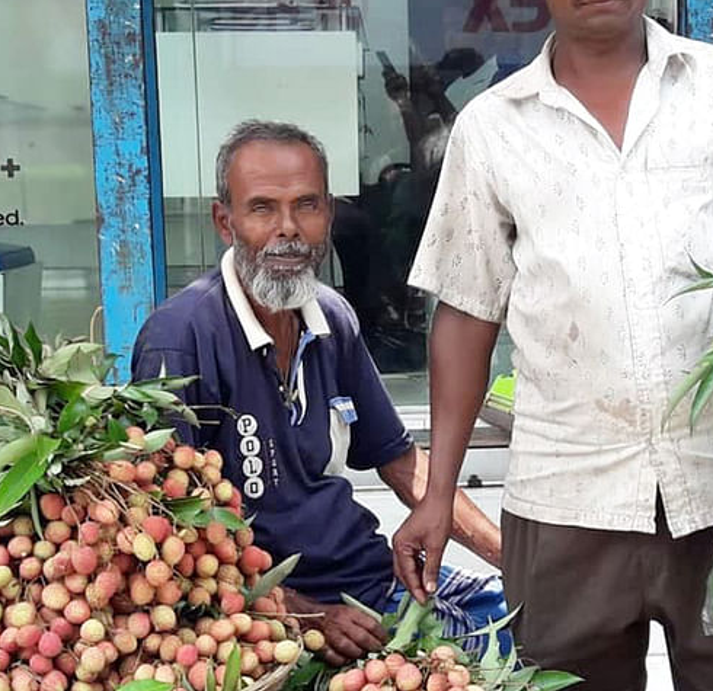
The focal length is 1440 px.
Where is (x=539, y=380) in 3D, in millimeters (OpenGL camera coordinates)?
(293, -56, -2312)

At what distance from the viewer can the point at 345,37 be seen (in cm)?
478

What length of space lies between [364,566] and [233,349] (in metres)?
0.48

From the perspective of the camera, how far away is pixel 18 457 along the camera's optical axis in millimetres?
1866

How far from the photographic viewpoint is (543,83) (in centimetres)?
228

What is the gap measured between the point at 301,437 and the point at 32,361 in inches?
23.7

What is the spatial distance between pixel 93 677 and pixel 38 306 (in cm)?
321

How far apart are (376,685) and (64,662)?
0.43 metres

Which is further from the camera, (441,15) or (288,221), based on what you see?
(441,15)

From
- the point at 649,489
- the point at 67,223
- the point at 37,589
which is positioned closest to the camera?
the point at 37,589

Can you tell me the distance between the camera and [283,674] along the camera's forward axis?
1902mm

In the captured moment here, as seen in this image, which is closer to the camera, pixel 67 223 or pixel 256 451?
pixel 256 451

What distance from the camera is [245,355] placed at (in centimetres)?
245

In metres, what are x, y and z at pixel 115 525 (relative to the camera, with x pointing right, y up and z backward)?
(-0.31, -0.23, -1.83)

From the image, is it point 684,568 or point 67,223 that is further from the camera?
point 67,223

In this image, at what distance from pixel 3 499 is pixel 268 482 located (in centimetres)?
72

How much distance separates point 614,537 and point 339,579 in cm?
53

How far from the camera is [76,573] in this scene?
1.80m

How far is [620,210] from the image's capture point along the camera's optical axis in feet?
7.23

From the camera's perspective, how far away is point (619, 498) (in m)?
2.24

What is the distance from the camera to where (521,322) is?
232 centimetres

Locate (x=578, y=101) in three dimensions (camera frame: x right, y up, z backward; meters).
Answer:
(0.35, 0.38, -2.27)

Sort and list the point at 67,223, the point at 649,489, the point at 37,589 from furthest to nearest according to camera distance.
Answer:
the point at 67,223 → the point at 649,489 → the point at 37,589
